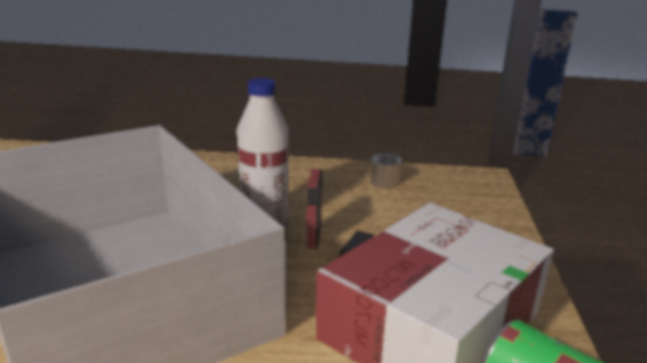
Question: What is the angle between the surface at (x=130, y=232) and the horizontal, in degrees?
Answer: 1

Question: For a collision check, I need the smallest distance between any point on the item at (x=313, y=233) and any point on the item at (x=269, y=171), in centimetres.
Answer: 2.8

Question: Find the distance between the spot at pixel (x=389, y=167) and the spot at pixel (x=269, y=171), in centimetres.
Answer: 22.1

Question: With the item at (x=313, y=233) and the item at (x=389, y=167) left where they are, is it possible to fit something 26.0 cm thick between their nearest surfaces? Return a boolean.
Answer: False

